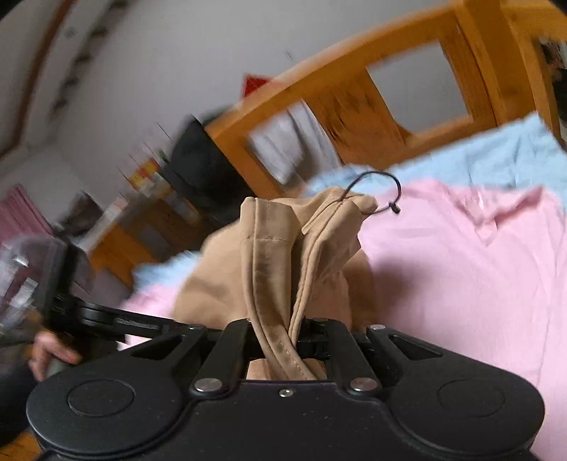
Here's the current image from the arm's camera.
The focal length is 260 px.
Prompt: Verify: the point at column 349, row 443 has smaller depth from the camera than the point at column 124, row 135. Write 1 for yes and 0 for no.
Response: 1

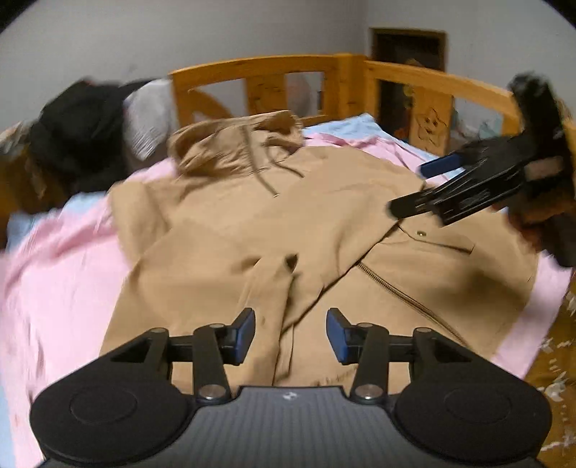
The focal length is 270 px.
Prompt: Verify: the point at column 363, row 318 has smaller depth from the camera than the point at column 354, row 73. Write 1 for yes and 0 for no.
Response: 1

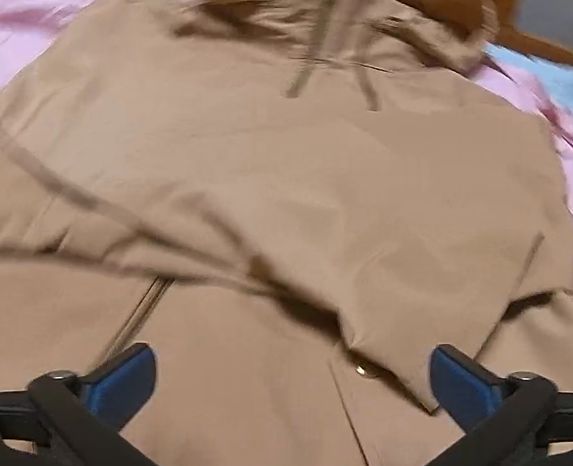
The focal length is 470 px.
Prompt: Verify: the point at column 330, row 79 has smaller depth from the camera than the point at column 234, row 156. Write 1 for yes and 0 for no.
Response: 0

